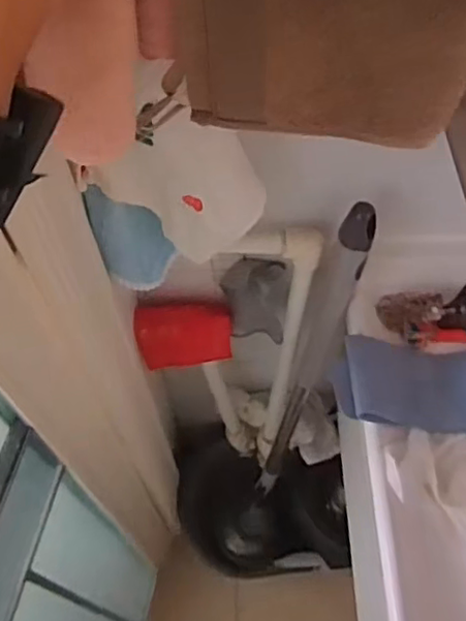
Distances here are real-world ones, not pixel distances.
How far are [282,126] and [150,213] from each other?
295 millimetres

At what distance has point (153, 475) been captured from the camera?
1.16m

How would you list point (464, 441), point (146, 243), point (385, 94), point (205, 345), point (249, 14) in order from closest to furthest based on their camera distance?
1. point (249, 14)
2. point (385, 94)
3. point (146, 243)
4. point (464, 441)
5. point (205, 345)

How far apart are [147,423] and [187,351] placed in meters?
0.15

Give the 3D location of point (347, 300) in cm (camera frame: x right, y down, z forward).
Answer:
(13.4, -2.0, 77.0)

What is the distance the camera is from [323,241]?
2.412 feet

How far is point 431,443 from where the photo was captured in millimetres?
744

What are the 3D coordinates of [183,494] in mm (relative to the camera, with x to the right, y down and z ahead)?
(-110, 363, 1464)

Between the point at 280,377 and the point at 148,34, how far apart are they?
0.70 meters

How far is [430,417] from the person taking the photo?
75.4 cm

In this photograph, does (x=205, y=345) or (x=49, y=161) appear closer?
(x=49, y=161)

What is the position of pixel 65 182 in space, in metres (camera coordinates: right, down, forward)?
(-0.135, -0.104, 0.490)

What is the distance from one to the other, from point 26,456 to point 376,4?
0.50 m

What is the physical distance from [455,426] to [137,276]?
0.38 m

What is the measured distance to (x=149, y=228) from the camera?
0.65 m

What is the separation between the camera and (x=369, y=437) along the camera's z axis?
711 millimetres

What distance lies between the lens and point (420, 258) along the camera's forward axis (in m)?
0.79

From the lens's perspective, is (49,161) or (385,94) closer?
(385,94)

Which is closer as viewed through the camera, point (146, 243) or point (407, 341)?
point (146, 243)

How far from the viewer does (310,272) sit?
30.51 inches

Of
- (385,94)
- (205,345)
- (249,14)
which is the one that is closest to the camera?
(249,14)

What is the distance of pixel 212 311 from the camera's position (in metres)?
0.88

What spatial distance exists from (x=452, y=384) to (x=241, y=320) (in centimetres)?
28.7
